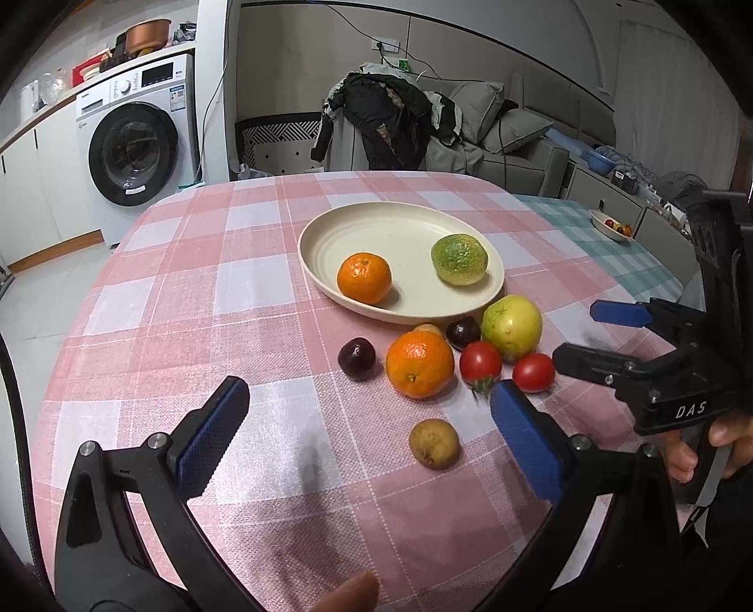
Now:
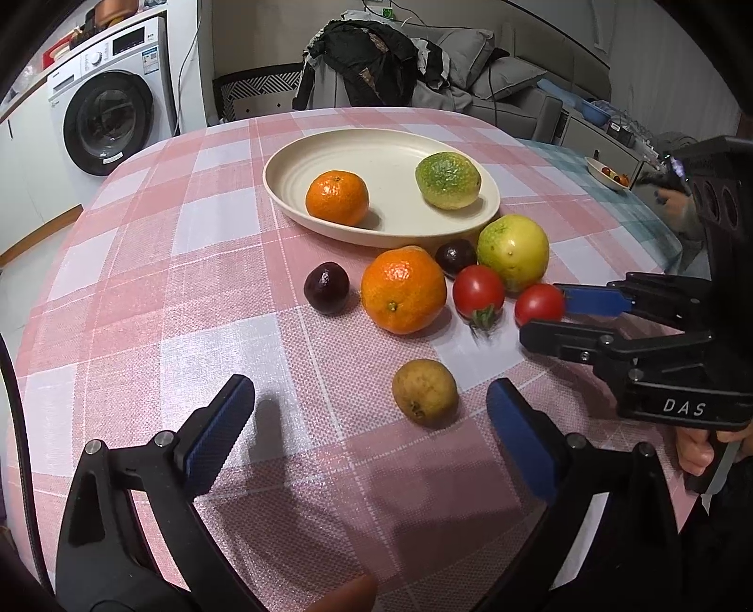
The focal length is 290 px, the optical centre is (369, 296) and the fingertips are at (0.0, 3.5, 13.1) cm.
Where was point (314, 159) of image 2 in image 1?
[340, 231]
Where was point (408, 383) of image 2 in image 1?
[421, 437]
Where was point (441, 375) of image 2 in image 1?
[447, 431]
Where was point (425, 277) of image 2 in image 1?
[437, 356]
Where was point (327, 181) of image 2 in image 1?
[357, 264]
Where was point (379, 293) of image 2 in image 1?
[401, 368]
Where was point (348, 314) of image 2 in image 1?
[374, 380]
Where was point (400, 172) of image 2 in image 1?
[417, 247]
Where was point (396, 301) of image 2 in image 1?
[414, 374]
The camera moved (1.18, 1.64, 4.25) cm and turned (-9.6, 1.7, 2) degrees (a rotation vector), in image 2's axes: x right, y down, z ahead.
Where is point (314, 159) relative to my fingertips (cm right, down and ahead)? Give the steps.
In image 1: (340, 231)
Lens distortion: too large to triangulate
Estimated depth ~ 30.3 cm
Right of the camera ~ -6.3 cm
Down from the camera ~ -15.8 cm
From the fingertips = (right, down, depth) - fingertips = (-6.3, -15.8, 30.3) - (0.0, 3.5, 13.1) = (-6.3, -19.3, 17.2) cm
Would the fingertips close on that exact spot? no
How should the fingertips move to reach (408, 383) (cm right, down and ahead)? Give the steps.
In image 1: (421, 437)
Lens distortion: too large to triangulate
Estimated depth ~ 13.2 cm
Right of the camera ~ 1.9 cm
Down from the camera ~ 4.1 cm
From the fingertips = (right, down, depth) - fingertips = (1.9, 4.1, 13.2) - (0.0, 3.5, 13.1) = (1.9, 0.6, 0.1) cm
Would the fingertips close on that exact spot? yes
